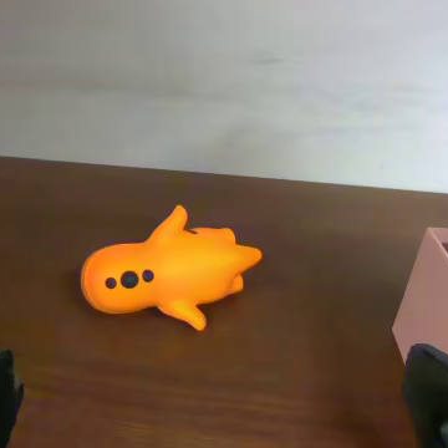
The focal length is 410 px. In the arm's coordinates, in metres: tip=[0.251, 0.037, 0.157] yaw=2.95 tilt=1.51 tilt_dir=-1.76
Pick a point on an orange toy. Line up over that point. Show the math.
Orange toy: pixel (171, 274)
Going straight down, the gripper lands: below the picture
Gap right in the picture ≈ -0.031 m
Gap up in the picture ≈ 0.195 m
Picture right, in the arm's axes = (cos(yaw), sin(yaw)) = (cos(2.95), sin(2.95)) = (-0.982, 0.190)
Picture up, in the arm's axes = (-sin(yaw), cos(yaw)) = (-0.190, -0.982)
Move = gap right × picture right + gap up × picture up = -0.031 × (-0.982, 0.190) + 0.195 × (-0.190, -0.982) = (-0.007, -0.197) m
Target = tip + move = (0.251, 0.037) + (-0.007, -0.197) = (0.244, -0.160) m
Length of the move = √((-0.007)² + (-0.197)²) = 0.197 m
Lined up before moving (within 0.02 m)? 0.197 ≥ 0.02, so no
